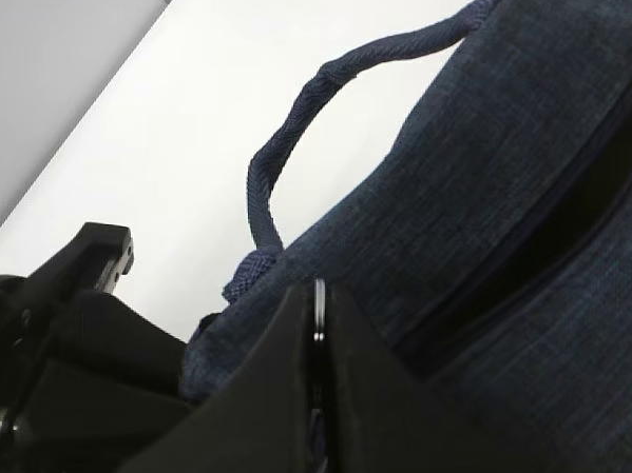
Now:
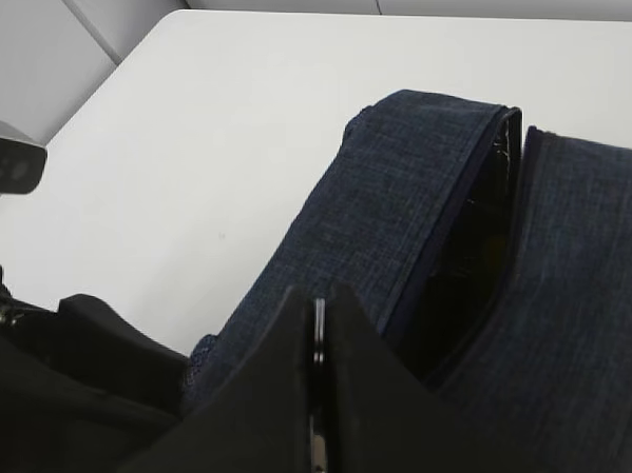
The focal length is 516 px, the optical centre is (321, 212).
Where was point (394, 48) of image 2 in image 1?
out of view
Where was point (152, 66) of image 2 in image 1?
[203, 1]
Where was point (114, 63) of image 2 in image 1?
[164, 1]
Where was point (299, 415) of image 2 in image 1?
on the gripper
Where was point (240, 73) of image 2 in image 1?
[292, 0]
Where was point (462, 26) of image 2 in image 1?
out of view
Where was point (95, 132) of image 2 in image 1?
[152, 73]
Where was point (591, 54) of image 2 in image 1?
out of view
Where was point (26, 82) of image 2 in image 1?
[83, 25]
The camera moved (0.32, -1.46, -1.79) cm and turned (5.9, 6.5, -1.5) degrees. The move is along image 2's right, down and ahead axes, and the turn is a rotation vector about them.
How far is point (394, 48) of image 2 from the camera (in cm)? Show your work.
Same point in image 1: out of view, so can't triangulate
Estimated depth ≈ 55.9 cm
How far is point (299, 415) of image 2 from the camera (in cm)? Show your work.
Same point in image 1: it moves with the camera, so can't triangulate
Estimated depth ≈ 7.1 cm
